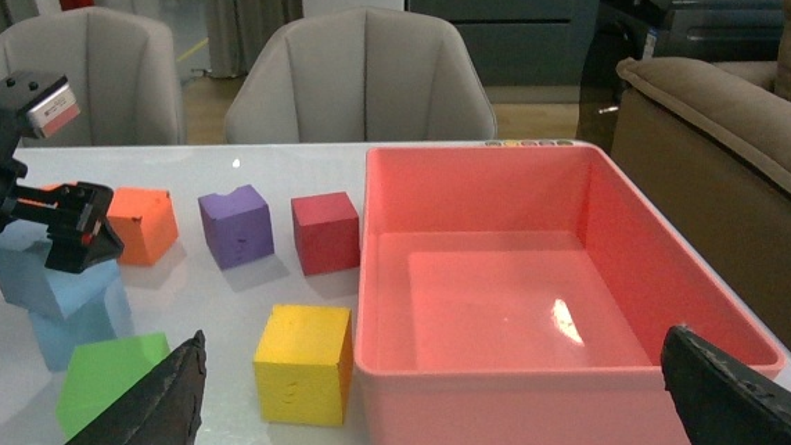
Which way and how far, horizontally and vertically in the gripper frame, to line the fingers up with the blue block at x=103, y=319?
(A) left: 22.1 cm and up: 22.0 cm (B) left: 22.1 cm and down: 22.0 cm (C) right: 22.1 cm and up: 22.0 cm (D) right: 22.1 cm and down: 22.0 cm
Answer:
(B)
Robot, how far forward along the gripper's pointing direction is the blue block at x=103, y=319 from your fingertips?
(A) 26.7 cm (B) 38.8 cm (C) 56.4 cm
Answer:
(A)
